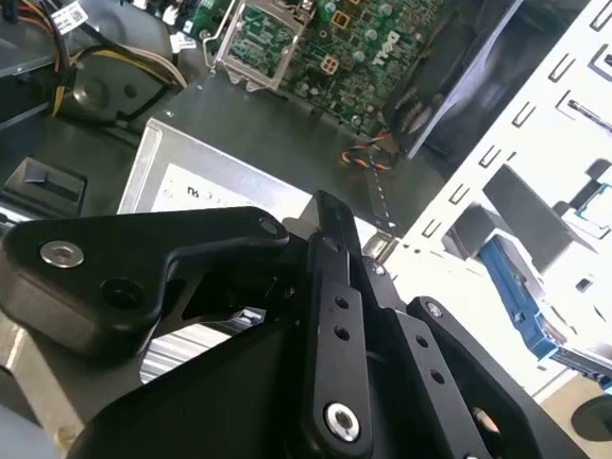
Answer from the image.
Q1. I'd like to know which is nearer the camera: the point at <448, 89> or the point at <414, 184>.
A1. Closer: the point at <448, 89>

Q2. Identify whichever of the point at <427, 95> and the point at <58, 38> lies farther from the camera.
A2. The more distant is the point at <58, 38>.

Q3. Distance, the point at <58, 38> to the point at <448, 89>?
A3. 9.9 inches

